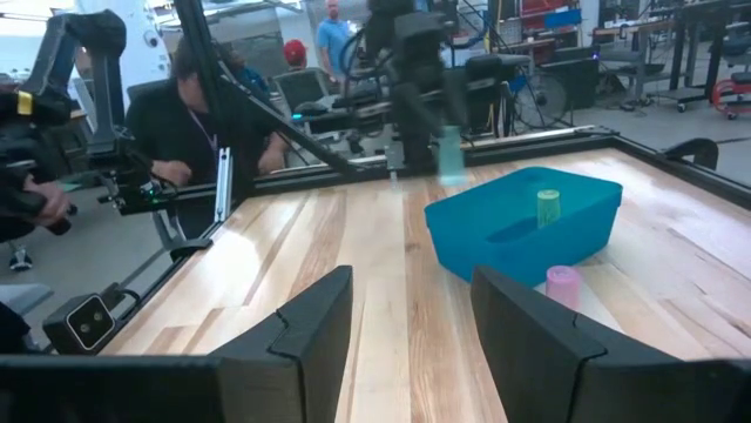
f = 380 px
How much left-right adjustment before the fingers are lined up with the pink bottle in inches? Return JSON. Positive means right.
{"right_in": 5.1}

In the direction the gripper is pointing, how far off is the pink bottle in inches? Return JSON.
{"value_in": 6.0}

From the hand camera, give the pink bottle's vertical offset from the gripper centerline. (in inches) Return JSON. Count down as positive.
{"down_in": 3.5}

